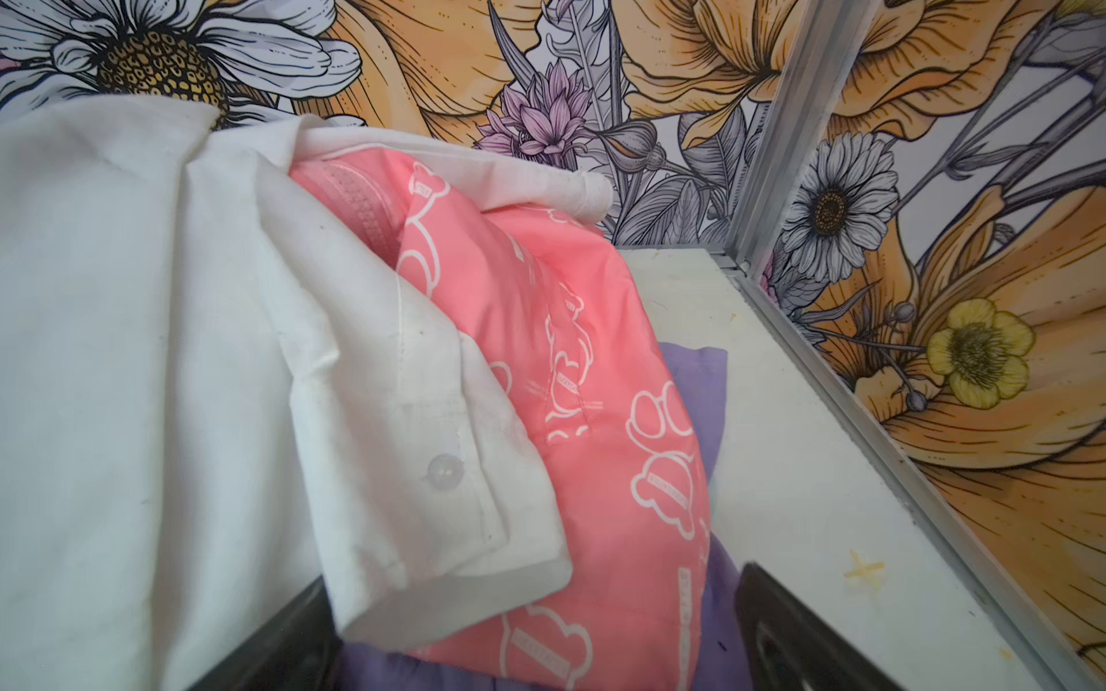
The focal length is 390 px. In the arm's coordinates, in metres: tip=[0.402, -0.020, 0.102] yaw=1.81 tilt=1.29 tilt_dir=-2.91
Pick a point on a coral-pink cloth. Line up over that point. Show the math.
Coral-pink cloth: at (527, 279)
Spot straight below the gripper: (536, 641)
Offset right in the picture ≈ -0.004 m
Offset up in the picture ≈ 0.126 m
Picture right, in the arm's axes = (cos(yaw), sin(yaw)) = (cos(1.81), sin(1.81)) = (-0.237, 0.972)
Picture up, in the arm's axes = (-sin(yaw), cos(yaw)) = (-0.972, -0.237)
Move = offset right * picture right + offset up * picture up = -0.004 * (-0.237, 0.972) + 0.126 * (-0.972, -0.237) = (-0.122, -0.034) m
Target = tip + move = (0.402, -0.020) + (-0.122, -0.034) = (0.280, -0.054) m
Distance to move = sqrt((-0.122)^2 + (-0.034)^2) = 0.127 m
Already lined up (within 0.02 m)? 0.127 >= 0.02, so no
